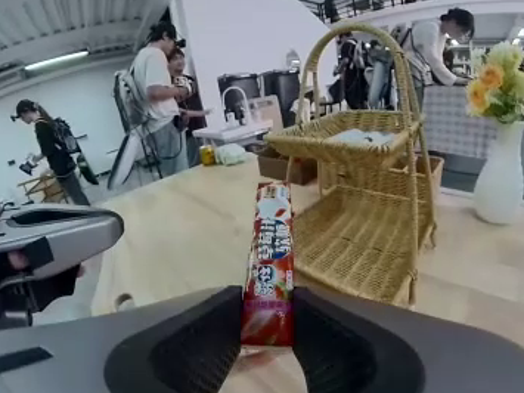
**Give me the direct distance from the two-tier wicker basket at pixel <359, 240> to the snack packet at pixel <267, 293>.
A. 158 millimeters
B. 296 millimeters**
B

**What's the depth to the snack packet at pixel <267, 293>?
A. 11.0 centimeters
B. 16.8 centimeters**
A

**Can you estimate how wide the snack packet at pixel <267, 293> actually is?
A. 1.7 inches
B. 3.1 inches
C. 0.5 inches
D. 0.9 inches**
D

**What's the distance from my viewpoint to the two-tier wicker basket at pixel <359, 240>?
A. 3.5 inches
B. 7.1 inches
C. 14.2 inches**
C

